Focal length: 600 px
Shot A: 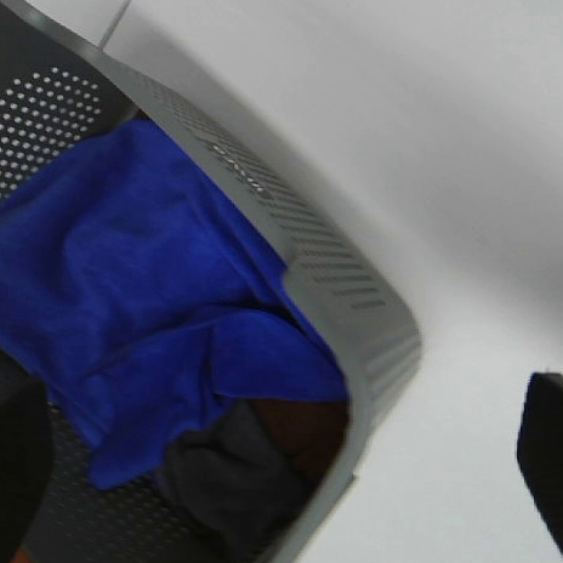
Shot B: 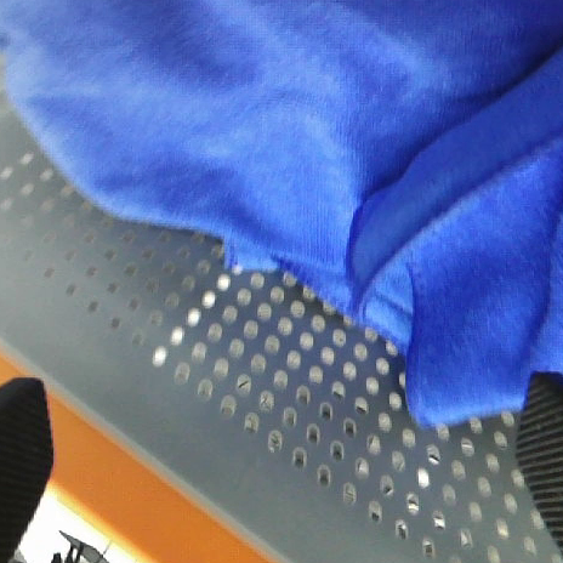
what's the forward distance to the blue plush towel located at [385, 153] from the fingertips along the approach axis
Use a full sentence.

Counting only the direction the gripper points, the blue plush towel located at [385, 153] is ahead of the jaw tips by 9 centimetres.

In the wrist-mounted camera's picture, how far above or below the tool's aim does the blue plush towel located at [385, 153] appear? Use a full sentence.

Measured in the wrist cam image, the blue plush towel located at [385, 153]'s vertical distance from the end effector's aim line is 4 centimetres up.

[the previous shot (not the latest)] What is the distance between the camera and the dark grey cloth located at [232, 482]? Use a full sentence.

By my estimate, the dark grey cloth located at [232, 482] is 43 centimetres from the camera.

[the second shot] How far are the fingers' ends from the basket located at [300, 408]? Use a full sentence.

The gap between the jaw tips and the basket located at [300, 408] is about 10 centimetres.

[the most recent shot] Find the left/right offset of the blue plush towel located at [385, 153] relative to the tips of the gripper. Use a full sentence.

The horizontal offset in the image from the tool tip to the blue plush towel located at [385, 153] is 3 centimetres to the right.

